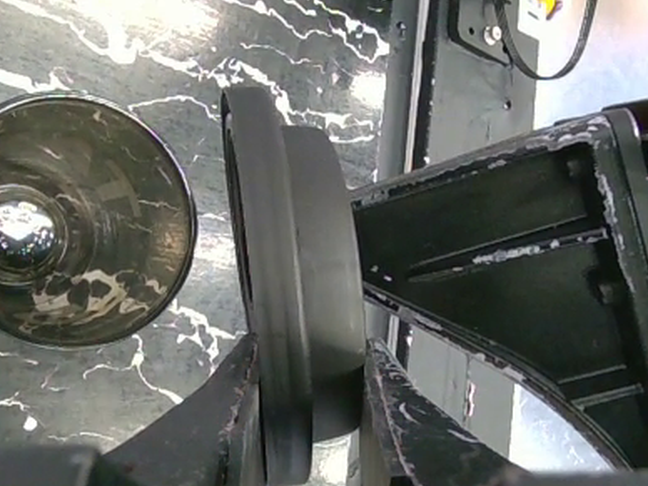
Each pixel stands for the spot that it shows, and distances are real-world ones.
Q1. Please estimate how far point 622,59 lies from point 77,201.
A1. 54.2 centimeters

Q2. Could you work out the distance between point 640,333 and point 324,104?
A2. 29.9 centimeters

Q3. Find the distance between point 156,415 and the camera.
A3. 33.6 centimeters

Q4. Give the depth of point 77,201 relative to the camera.
A4. 31.6 centimeters

Q5. What's the camera's distance to point 640,333?
A5. 14.1 centimeters

